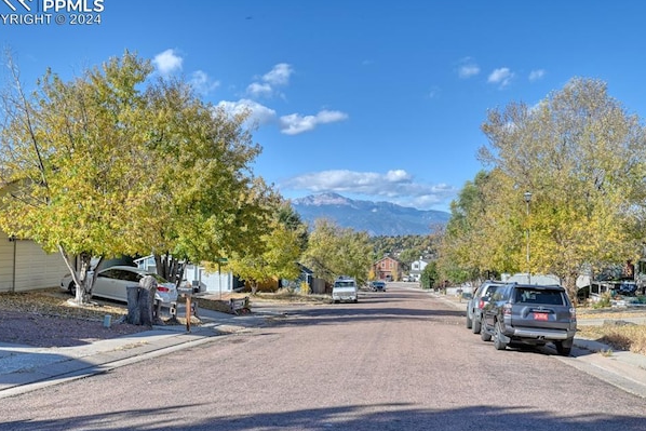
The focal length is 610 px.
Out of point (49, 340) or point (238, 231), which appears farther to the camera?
point (238, 231)

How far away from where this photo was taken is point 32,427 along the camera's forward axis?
7112 mm

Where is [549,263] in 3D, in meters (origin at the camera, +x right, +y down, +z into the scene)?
(11.60, 2.44, 31.69)

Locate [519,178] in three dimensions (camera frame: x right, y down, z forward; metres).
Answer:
(11.59, -2.17, 36.52)

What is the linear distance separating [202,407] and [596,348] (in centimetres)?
1249

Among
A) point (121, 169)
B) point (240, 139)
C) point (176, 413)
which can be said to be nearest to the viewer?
point (176, 413)

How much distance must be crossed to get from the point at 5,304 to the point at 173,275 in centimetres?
992

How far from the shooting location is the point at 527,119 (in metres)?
37.2

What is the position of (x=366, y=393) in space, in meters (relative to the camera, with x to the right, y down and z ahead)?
(0.65, 2.64, 9.11)

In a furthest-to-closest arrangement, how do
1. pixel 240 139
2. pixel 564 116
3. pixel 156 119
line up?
pixel 564 116 → pixel 240 139 → pixel 156 119

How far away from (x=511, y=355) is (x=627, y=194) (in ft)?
69.1

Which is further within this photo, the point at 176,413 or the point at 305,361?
the point at 305,361

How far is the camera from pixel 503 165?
125ft

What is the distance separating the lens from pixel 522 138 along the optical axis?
120 ft

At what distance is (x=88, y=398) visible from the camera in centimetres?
880

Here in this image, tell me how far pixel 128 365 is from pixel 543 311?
9998 mm

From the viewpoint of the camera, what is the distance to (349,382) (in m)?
9.99

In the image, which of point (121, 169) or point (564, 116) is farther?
point (564, 116)

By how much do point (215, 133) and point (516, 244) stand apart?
19.5 meters

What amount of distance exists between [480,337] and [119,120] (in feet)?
49.0

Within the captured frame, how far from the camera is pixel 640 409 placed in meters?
8.75

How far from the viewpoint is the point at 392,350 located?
14693 mm

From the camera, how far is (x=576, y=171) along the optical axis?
34085mm
